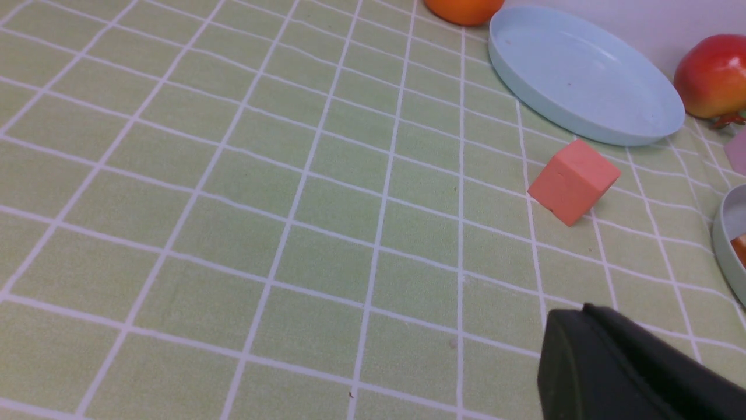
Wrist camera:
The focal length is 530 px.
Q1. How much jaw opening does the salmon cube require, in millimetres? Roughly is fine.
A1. Around 37 mm

